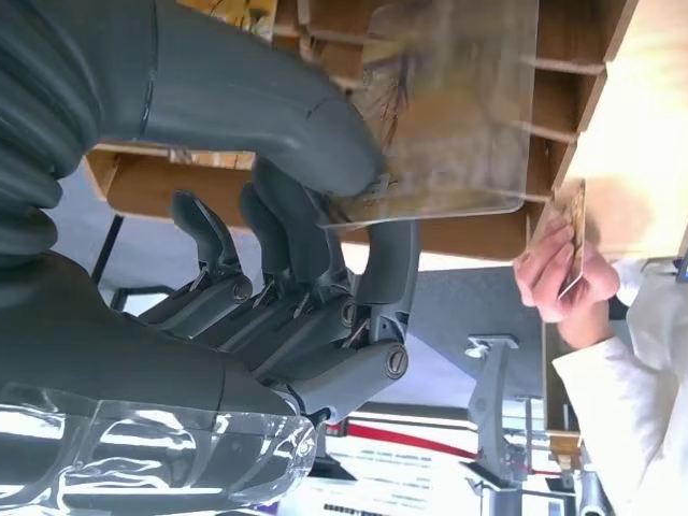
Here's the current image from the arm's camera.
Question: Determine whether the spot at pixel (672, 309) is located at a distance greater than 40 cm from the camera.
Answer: yes

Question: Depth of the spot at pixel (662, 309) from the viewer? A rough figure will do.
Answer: 71 cm

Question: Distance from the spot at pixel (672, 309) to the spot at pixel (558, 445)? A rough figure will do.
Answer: 187 cm

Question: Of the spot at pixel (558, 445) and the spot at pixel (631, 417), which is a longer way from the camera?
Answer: the spot at pixel (558, 445)

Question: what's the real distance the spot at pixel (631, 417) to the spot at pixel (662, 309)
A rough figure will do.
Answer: 22 cm

